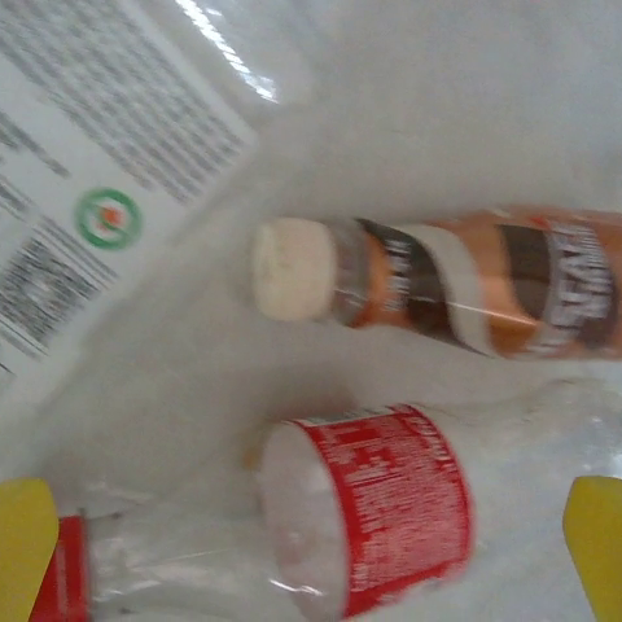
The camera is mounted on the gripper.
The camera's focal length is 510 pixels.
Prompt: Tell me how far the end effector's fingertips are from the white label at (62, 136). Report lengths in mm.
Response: ~122 millimetres

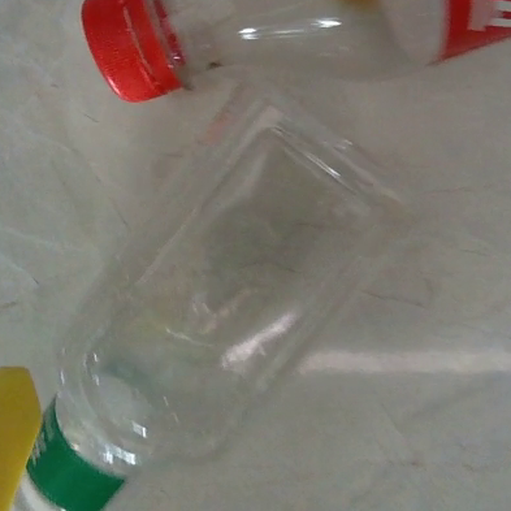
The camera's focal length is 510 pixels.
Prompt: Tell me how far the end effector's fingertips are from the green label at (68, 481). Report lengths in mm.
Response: ~93 millimetres

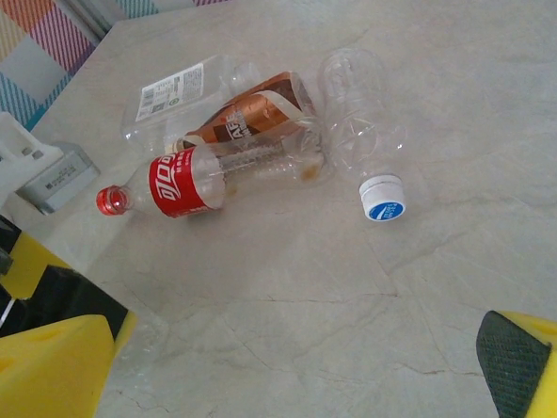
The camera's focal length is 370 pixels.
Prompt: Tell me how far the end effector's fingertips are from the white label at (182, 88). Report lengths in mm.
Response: ~381 millimetres

